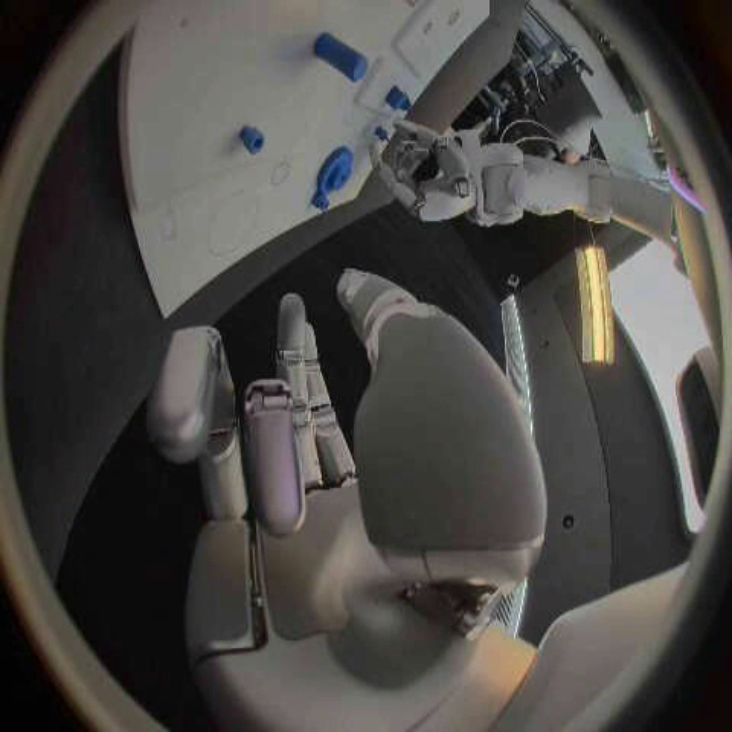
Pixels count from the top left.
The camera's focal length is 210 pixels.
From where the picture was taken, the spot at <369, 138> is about 0.231 meters away.
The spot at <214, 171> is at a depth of 0.102 meters.
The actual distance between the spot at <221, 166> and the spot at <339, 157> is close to 0.158 meters.
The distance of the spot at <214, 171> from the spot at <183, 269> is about 0.079 meters.
